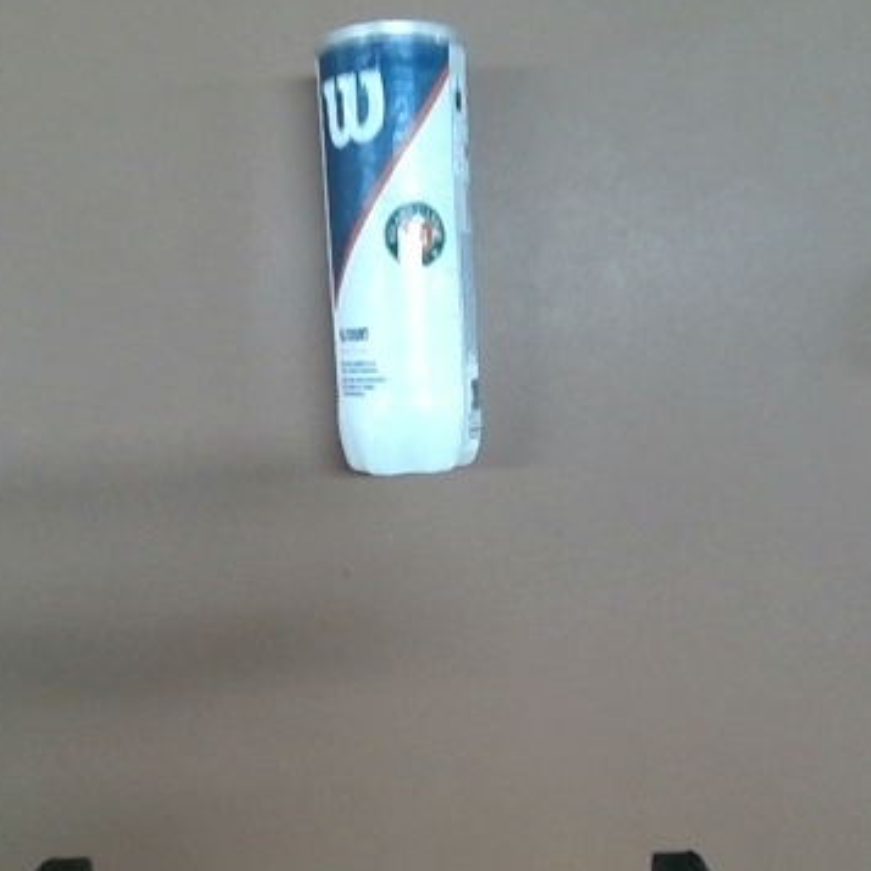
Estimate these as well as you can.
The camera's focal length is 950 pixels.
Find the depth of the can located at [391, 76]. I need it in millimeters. 434 mm
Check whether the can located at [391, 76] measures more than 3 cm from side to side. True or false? True
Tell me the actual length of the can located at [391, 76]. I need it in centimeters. 21.0 cm
